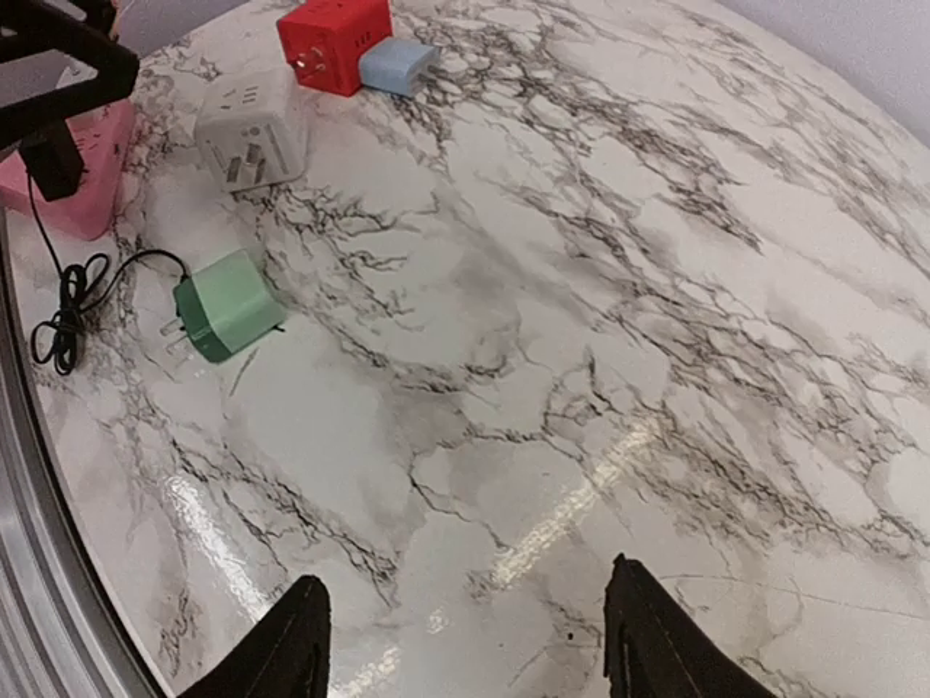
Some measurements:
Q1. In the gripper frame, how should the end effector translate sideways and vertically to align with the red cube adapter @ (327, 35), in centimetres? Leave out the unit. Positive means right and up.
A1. -8.2, 14.8

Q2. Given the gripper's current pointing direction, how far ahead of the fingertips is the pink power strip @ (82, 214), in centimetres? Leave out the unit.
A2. 21.2

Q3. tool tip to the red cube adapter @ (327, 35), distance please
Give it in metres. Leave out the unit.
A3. 0.329

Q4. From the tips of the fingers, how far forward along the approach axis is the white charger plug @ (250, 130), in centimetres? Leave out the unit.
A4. 21.3

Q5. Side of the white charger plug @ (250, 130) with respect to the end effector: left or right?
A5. left

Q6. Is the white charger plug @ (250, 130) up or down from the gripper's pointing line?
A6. up

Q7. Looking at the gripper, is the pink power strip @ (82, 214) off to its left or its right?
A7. left

